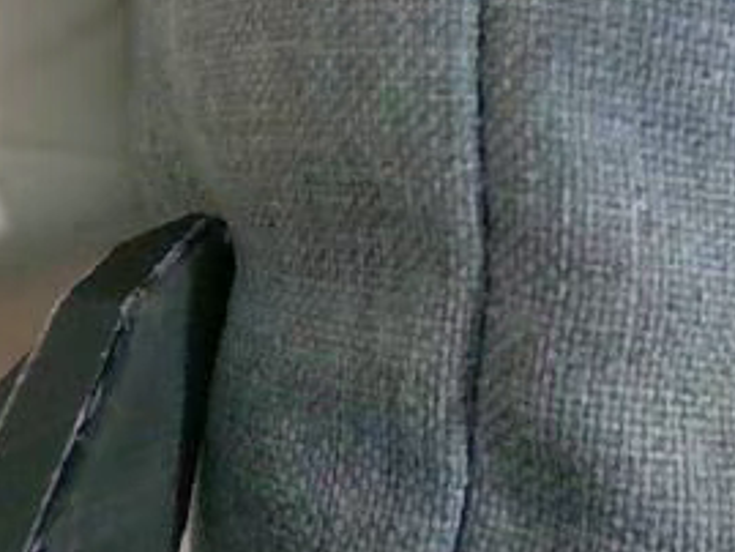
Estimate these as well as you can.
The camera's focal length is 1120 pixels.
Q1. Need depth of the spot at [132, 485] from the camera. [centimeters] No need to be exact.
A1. 8 centimetres, roughly.

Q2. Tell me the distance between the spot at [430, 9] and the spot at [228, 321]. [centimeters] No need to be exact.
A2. Roughly 4 centimetres in a straight line.

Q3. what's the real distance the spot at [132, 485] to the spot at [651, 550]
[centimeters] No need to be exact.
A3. Straight line: 4 centimetres.

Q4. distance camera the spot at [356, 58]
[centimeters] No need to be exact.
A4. 8 centimetres or so.

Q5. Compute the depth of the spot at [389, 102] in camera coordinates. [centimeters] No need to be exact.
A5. It's roughly 8 centimetres from the lens.

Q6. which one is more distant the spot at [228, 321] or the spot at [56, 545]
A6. The spot at [228, 321] is further away.

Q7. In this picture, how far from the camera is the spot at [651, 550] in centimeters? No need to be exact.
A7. It's about 8 centimetres away.

